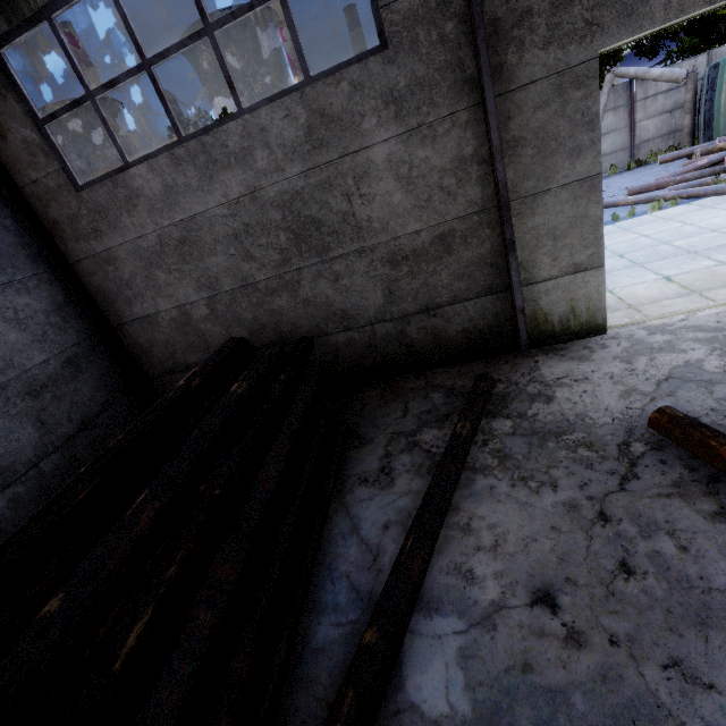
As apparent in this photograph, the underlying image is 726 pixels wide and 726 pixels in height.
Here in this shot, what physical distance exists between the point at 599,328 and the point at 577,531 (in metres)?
3.90

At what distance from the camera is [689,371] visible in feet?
15.6

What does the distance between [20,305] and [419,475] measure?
23.4ft

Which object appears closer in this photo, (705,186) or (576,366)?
(576,366)

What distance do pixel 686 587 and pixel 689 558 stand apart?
0.26 m

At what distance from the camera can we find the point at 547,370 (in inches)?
226

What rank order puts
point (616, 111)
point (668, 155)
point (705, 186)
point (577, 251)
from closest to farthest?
point (577, 251), point (705, 186), point (668, 155), point (616, 111)

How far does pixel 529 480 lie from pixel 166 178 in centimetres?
691

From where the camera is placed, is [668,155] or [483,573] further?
[668,155]

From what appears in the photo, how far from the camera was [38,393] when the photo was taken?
6.13 meters

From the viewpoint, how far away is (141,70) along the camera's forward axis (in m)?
5.29

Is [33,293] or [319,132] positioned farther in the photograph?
[33,293]

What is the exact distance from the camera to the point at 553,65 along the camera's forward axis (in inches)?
179

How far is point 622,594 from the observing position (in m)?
2.88

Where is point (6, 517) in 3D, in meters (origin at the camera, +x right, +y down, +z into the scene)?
(-5.31, 2.30, 5.40)

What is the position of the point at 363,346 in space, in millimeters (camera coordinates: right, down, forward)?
(11, -311, 6863)

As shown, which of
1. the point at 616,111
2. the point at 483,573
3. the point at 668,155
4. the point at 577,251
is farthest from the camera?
the point at 616,111

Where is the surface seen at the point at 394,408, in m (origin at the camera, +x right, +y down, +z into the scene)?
(0.53, 0.78, 6.15)

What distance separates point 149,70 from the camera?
5273 mm

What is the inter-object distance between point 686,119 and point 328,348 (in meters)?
20.7

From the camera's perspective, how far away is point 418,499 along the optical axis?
434 cm

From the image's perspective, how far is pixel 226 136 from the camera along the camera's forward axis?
5484mm

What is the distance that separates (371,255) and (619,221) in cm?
985
